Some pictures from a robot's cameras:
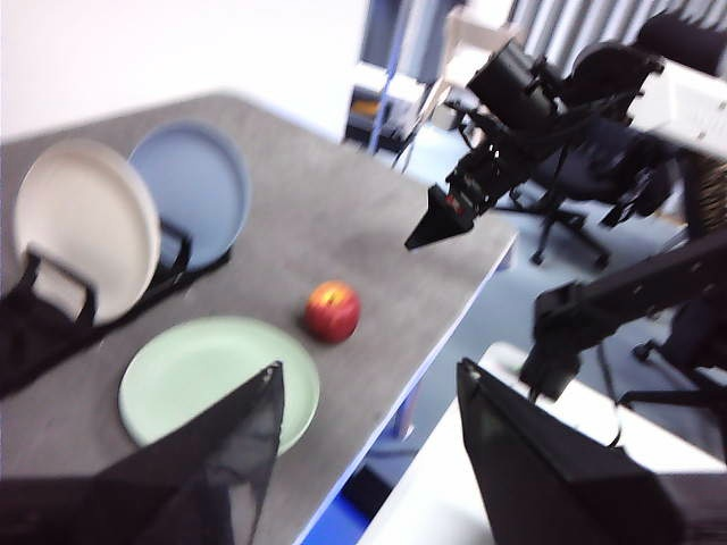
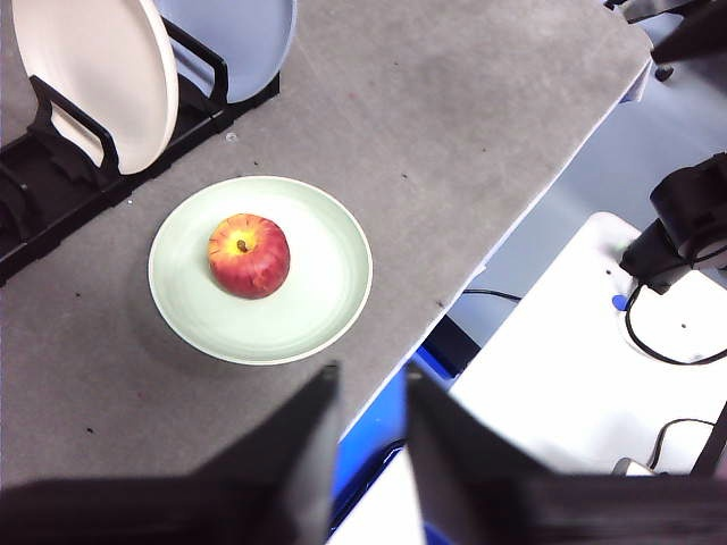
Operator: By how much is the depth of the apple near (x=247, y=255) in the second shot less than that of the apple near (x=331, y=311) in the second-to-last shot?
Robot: 214 millimeters
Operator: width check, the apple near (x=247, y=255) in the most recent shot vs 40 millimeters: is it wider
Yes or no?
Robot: yes
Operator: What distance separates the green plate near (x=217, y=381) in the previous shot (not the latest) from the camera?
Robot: 581 millimeters
